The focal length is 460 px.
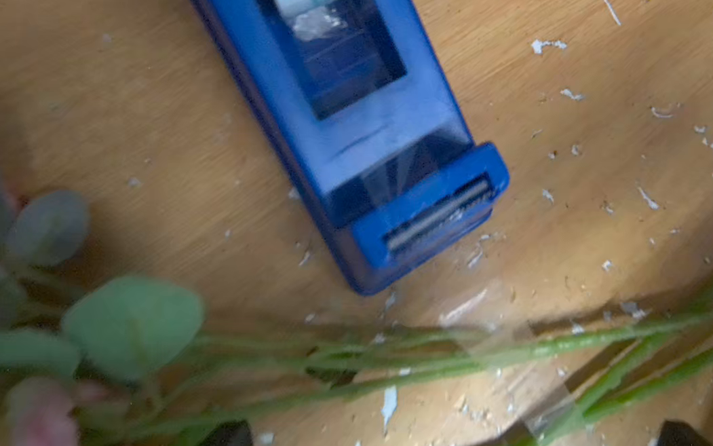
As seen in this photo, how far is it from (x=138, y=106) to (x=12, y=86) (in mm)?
41

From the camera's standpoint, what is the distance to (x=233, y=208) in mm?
181

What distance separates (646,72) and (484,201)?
130mm

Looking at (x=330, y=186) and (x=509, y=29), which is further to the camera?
(x=509, y=29)

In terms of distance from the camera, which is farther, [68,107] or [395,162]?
[68,107]

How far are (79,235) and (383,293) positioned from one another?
10.4 cm

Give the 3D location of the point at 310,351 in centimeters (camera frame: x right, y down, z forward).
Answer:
(-1.5, 4.3, 17.6)

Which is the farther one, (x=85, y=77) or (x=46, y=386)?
(x=85, y=77)

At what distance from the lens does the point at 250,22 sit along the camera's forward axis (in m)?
0.124

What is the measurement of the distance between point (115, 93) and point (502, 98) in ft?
0.488

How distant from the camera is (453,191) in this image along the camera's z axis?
0.379 ft

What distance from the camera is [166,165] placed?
18.2 centimetres

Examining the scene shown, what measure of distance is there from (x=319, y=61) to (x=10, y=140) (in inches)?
4.81

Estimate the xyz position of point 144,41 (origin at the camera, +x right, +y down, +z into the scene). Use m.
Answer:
(-0.078, -0.065, 0.186)

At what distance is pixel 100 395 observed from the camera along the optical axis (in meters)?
0.143

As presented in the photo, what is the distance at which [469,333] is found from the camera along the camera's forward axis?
0.176 m

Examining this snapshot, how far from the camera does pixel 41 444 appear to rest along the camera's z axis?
12.8cm

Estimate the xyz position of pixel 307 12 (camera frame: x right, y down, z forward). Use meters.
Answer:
(-0.013, -0.055, 0.128)

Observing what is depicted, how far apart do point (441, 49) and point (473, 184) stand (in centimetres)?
9.2

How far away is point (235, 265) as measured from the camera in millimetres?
179

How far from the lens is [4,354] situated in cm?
13.6
